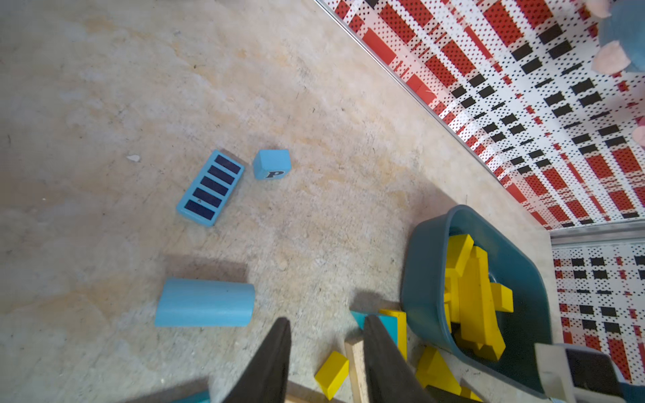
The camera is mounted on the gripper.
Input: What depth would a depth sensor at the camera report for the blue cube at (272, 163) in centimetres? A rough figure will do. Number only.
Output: 21
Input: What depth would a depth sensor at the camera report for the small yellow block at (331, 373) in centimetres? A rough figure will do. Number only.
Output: 20
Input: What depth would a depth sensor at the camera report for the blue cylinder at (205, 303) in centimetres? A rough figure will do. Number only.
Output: 16
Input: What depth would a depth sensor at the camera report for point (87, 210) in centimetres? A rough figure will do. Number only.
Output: 16
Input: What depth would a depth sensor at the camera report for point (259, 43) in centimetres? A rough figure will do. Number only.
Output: 27
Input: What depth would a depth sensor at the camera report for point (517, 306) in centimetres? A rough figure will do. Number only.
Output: 36
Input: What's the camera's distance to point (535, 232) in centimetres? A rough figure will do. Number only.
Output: 55
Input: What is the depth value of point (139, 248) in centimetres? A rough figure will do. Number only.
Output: 17
